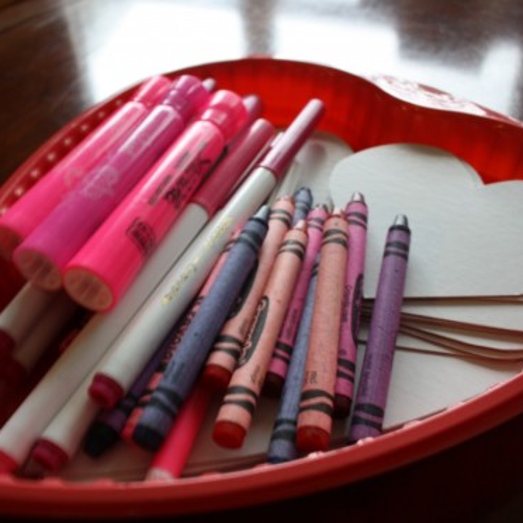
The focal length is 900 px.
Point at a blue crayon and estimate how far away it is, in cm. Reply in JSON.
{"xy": [200, 335], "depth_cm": 27.3}
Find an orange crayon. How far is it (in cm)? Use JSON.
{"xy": [322, 339], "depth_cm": 27.3}
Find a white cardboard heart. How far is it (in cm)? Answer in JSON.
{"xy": [470, 225], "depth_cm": 32.5}
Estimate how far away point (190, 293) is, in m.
0.293
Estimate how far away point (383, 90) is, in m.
0.371
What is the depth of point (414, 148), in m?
0.362
